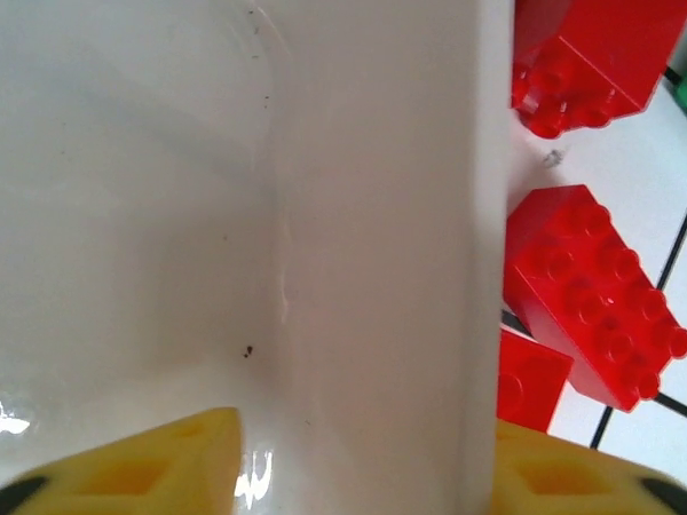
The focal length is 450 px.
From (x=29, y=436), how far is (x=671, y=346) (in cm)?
17.3

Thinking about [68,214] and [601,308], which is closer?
[68,214]

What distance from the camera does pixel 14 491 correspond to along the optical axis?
0.060 metres

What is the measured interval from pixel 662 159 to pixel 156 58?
162 millimetres

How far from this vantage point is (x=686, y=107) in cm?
15.9

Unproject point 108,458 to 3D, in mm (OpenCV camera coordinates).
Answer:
(-37, 32, 69)

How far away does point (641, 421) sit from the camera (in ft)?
0.531

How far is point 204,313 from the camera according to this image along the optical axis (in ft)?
0.367

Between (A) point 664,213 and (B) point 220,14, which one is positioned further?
(A) point 664,213

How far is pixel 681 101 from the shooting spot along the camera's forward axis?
156 millimetres

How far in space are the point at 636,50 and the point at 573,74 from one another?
0.63 inches

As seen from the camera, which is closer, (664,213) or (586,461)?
(586,461)

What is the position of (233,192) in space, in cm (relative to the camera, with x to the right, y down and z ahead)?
(-2.7, -1.6, 11.2)

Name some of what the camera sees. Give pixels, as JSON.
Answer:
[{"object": "white container", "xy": [383, 218]}]

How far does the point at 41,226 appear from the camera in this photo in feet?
0.326

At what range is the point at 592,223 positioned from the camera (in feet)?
0.407

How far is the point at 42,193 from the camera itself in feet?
0.325

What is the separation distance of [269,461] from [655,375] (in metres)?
0.114
